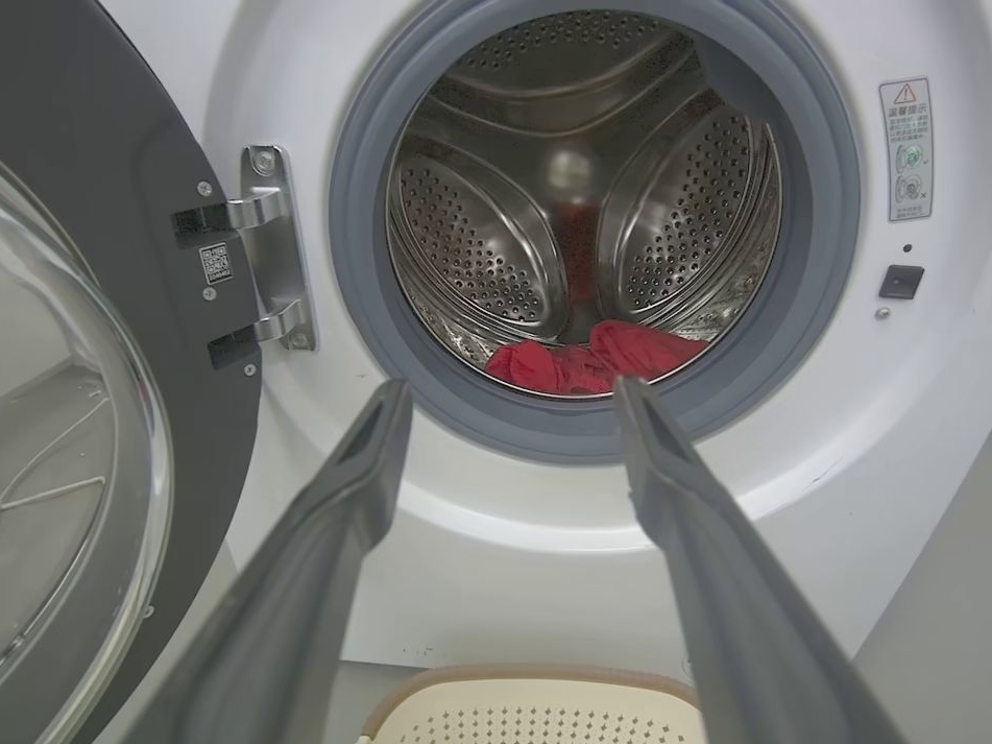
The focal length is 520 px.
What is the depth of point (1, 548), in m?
0.234
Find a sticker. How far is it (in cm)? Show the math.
Location: (905, 95)
Edge pixels: (903, 80), (914, 218)
Size in the image = √((914 - 903)² + (218 - 80)²) = 138 px
True size ≈ 8.1 cm
Distance = focal length · true size / size in the image = 520 · 8.1 / 138 = 30.5 cm
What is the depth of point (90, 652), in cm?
22.5
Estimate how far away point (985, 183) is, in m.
0.286
